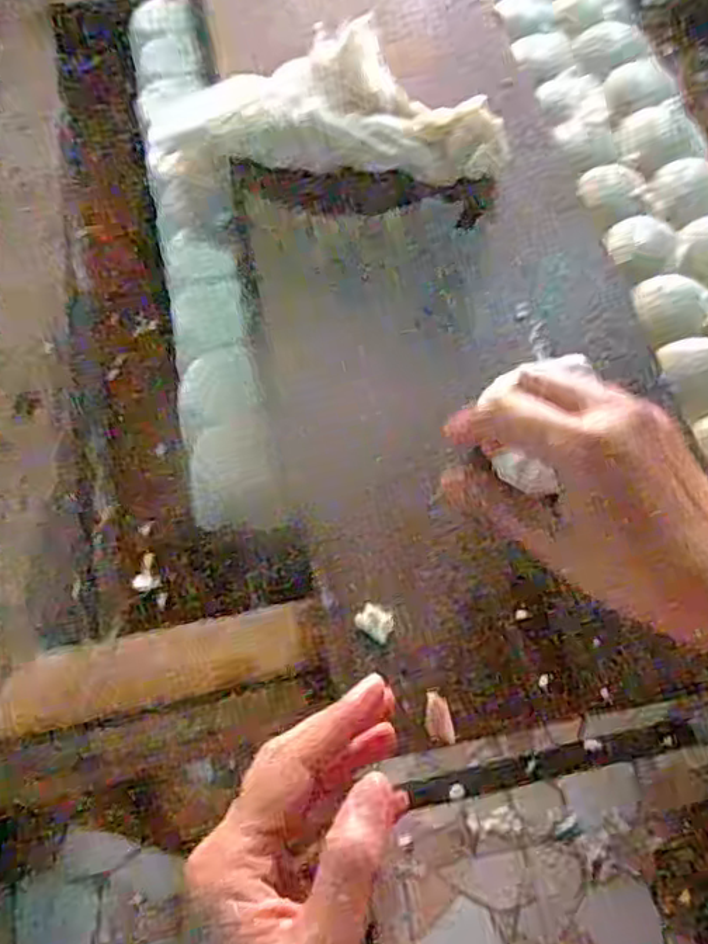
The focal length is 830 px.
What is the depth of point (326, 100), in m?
0.528
